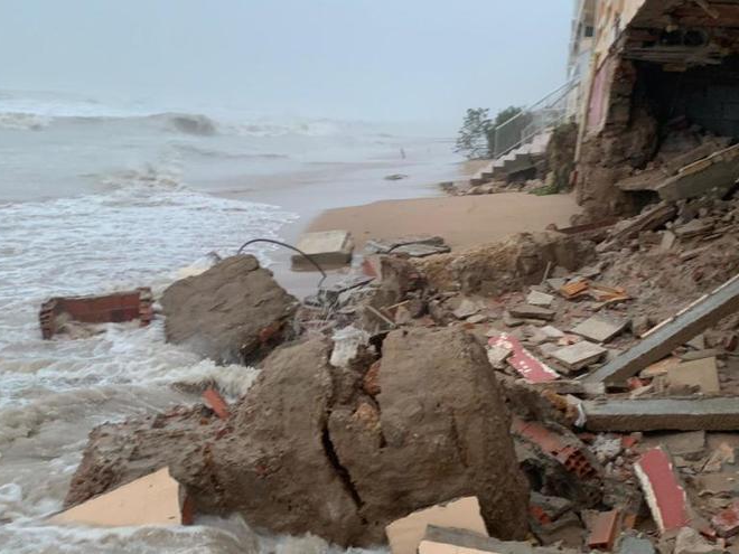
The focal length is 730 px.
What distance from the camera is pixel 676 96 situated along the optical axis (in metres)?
10.6

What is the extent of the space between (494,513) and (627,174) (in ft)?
25.7

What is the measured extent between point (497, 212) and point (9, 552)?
9.55 meters

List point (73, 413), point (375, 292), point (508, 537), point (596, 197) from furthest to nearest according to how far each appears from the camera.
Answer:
point (596, 197), point (375, 292), point (73, 413), point (508, 537)

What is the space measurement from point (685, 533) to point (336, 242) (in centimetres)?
812

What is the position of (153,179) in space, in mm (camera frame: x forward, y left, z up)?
(22054, 6393, 2897)

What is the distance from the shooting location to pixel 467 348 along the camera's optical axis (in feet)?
12.2

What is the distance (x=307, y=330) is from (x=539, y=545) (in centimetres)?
473

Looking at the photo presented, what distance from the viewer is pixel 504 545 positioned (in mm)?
3124

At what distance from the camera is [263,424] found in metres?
3.85

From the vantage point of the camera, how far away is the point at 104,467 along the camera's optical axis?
4337 millimetres

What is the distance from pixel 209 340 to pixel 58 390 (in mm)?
1489

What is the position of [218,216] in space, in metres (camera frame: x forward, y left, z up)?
(15.27, 3.11, 1.25)

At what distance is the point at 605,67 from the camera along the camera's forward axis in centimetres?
1044

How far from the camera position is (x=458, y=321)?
7322mm

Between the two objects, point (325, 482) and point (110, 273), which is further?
point (110, 273)

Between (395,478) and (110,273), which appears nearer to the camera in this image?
(395,478)

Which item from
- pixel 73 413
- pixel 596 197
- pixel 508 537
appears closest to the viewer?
pixel 508 537

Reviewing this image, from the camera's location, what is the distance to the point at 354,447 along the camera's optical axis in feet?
11.8

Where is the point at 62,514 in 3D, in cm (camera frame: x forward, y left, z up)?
(412, 169, -131)

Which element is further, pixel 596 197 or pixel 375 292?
pixel 596 197

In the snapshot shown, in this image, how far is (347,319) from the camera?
26.5 ft

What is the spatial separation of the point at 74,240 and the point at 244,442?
32.5ft
